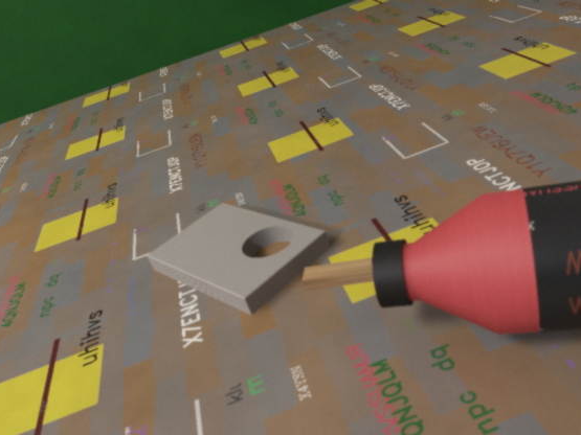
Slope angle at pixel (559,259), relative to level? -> 54°
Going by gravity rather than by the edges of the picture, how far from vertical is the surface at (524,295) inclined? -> 12°
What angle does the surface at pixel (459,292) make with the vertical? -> 10°
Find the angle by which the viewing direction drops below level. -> 29°
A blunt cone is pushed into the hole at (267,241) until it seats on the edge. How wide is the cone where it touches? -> 33 millimetres
